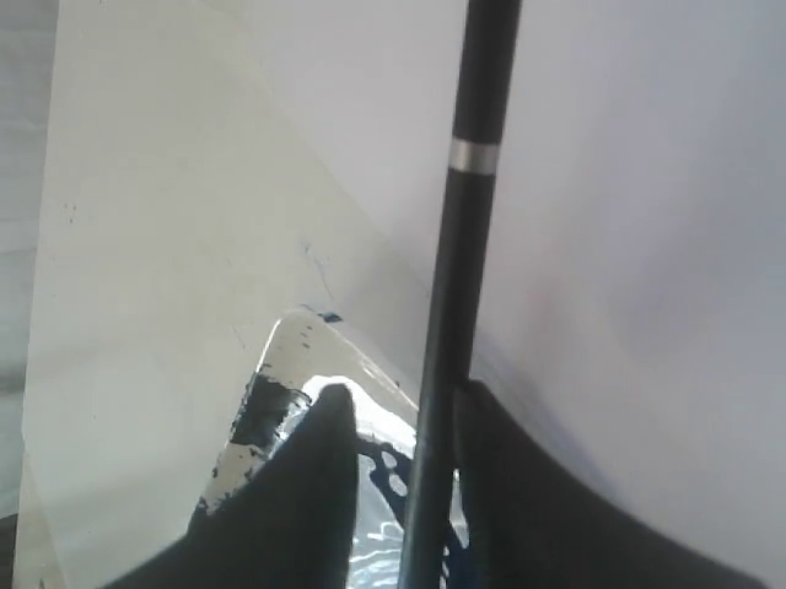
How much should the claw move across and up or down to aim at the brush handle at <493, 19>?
Right: 1.6 centimeters, up: 7.7 centimeters
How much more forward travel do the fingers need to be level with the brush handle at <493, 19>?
1.2 centimeters
